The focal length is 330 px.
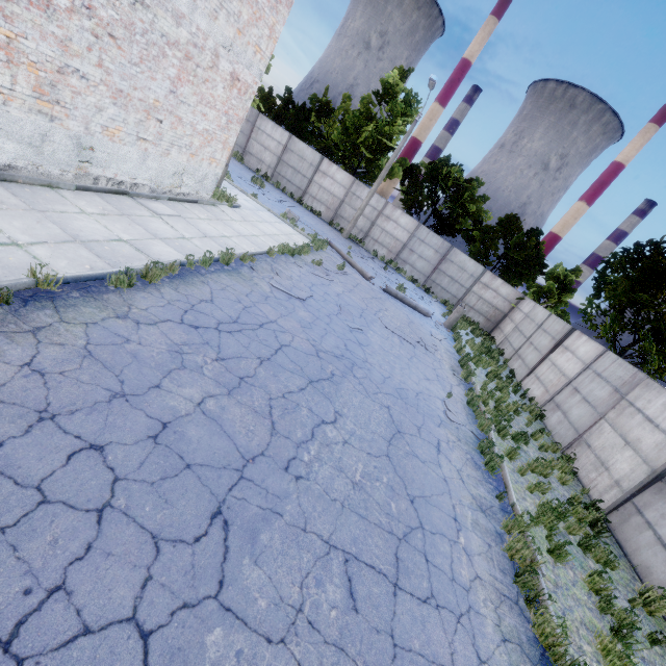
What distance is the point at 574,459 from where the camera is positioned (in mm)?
10234

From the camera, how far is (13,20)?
5.30 metres

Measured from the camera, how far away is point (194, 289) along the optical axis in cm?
704

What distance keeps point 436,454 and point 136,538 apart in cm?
579

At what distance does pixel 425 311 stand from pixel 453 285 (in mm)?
8866

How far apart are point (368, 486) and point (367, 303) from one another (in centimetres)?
927

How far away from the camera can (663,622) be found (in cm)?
679

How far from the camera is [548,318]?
18578mm

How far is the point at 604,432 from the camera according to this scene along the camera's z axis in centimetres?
1086

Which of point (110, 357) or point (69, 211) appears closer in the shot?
point (110, 357)

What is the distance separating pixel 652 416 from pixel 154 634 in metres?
12.8

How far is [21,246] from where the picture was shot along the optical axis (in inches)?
206

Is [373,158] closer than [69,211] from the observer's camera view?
No

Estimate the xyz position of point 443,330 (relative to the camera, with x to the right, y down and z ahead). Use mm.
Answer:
(5902, -139, 17734)

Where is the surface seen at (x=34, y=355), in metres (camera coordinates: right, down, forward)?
(-3.50, 0.26, 3.91)

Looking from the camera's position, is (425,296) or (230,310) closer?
(230,310)

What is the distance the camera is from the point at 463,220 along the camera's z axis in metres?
29.0

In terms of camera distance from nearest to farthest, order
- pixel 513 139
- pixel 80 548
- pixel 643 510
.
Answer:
1. pixel 80 548
2. pixel 643 510
3. pixel 513 139

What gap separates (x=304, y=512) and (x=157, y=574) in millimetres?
1763

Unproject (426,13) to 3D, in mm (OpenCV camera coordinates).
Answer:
(21239, -72971, 75938)

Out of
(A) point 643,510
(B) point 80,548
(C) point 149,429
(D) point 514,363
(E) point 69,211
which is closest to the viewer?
(B) point 80,548

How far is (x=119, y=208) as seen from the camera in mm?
8133

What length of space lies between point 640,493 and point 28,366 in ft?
43.3
